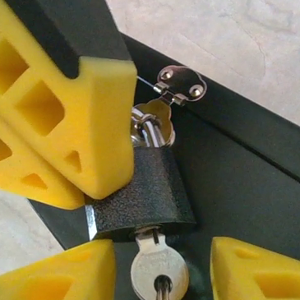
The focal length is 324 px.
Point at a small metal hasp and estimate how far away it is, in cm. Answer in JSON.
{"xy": [181, 84], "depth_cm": 12.2}
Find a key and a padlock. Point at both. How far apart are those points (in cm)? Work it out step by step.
Key: at (158, 271), depth ≈ 9.0 cm
Padlock: at (144, 192), depth ≈ 9.3 cm
Difference in the image plane ≈ 2.2 cm
Depth difference = 9.3 - 9.0 = 0.3 cm
Straight-line distance = sqrt(difference in the image plane^2 + depth difference^2) = sqrt(2.2^2 + 0.3^2) = 2.2 cm
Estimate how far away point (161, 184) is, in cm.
9.7
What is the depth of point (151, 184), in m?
0.095
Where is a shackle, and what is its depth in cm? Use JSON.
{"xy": [148, 129], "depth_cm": 11.4}
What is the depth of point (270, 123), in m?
0.104
